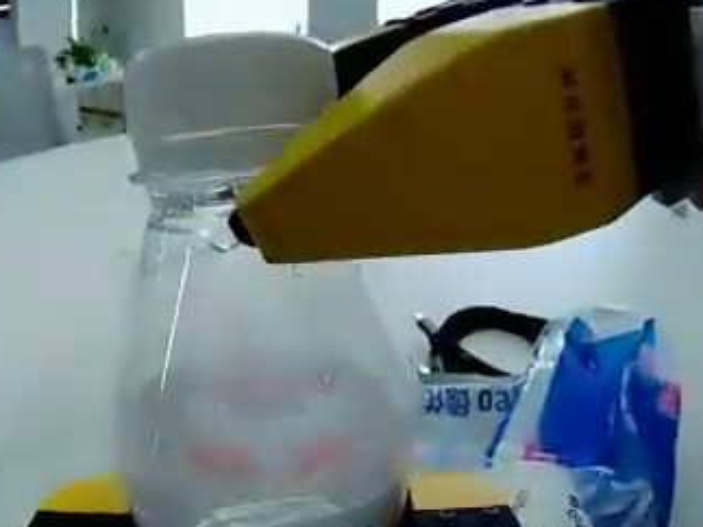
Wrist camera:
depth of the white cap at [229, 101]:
5.1 cm
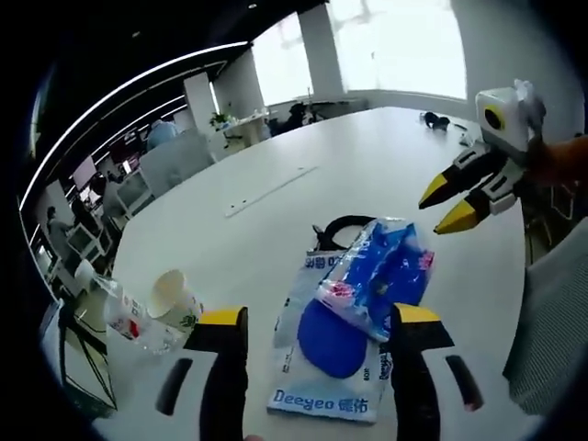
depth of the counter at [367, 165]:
51.2 cm
